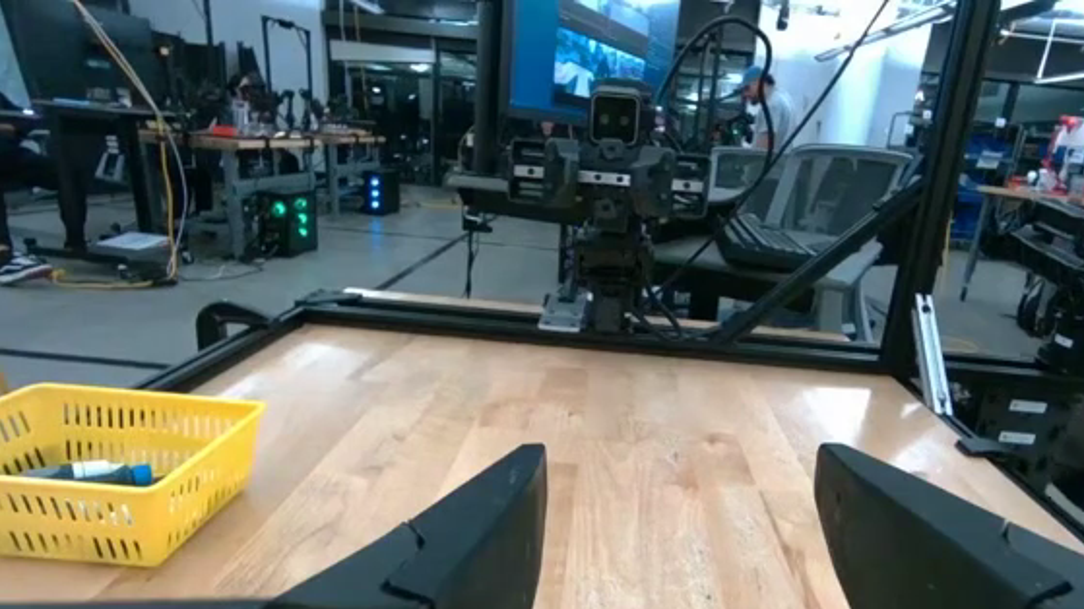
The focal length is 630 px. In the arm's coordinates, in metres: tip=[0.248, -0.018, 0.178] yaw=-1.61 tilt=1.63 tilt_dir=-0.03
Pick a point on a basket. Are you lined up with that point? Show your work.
Basket: at (119, 524)
Spot straight below the gripper: below the picture
Offset right in the picture ≈ -0.258 m
Offset up in the picture ≈ 0.181 m
Picture right, in the arm's axes = (cos(yaw), sin(yaw)) = (cos(-1.61), sin(-1.61)) = (-0.039, -0.999)
Picture up, in the arm's axes = (-sin(yaw), cos(yaw)) = (0.999, -0.039)
Move = offset right · picture right + offset up · picture up = -0.258 · (-0.039, -0.999) + 0.181 · (0.999, -0.039) = (0.191, 0.251) m
Goal = tip + move = (0.248, -0.018) + (0.191, 0.251) = (0.439, 0.233) m
Length of the move = √(0.191² + 0.251²) = 0.315 m
Lined up (within 0.02 m)? 0.315 ≥ 0.02, so no
